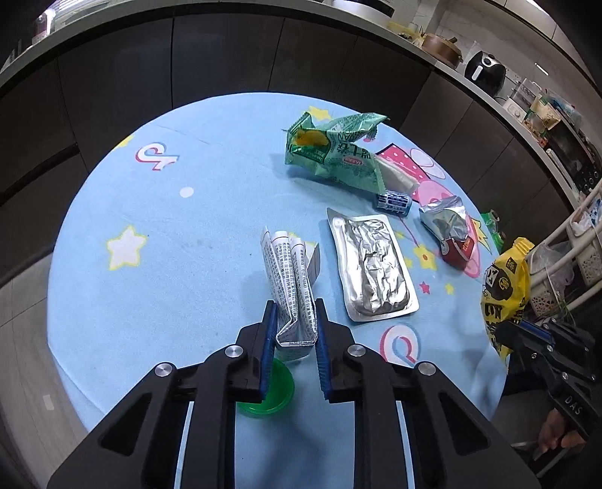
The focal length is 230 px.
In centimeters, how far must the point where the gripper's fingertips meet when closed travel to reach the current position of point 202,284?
6.5

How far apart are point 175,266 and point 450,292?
0.24 metres

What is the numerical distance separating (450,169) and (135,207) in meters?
1.49

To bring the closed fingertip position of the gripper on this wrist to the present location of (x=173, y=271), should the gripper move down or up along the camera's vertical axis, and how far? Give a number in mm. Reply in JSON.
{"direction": "up", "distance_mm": 22}

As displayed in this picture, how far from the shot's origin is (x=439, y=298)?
0.18 metres

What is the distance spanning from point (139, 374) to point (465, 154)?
1505 millimetres

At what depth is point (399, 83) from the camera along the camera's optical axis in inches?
34.95

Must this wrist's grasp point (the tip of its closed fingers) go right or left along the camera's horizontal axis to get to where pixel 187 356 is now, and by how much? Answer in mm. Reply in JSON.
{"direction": "left", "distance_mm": 65}

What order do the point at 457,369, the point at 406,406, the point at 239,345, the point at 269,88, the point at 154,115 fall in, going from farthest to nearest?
the point at 269,88 → the point at 154,115 → the point at 457,369 → the point at 239,345 → the point at 406,406

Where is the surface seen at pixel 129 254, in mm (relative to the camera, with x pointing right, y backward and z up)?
(-124, -141, -1)

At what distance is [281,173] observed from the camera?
8.53 inches

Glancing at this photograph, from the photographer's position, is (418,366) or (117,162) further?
(117,162)

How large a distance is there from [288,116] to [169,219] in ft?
0.73

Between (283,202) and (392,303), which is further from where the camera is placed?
(283,202)

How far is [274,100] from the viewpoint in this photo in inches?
12.14

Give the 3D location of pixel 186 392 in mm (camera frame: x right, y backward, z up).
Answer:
(-38, -63, -49)

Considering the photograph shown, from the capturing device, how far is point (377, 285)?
163 millimetres

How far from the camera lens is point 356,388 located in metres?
0.07

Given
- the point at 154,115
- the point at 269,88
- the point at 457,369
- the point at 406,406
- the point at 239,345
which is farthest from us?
the point at 269,88

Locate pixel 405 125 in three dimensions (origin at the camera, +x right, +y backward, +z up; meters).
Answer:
(0.716, -1.219, 0.834)

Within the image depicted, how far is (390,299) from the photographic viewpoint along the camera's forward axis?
0.16 metres

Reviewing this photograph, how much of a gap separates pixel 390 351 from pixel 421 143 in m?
1.48

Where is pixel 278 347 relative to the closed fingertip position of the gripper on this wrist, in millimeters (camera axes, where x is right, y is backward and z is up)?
(-8, 22, -12)

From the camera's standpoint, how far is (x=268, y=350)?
83 mm

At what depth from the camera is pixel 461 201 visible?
7.25 inches

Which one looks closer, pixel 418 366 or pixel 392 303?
pixel 418 366

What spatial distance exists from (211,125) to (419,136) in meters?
1.42
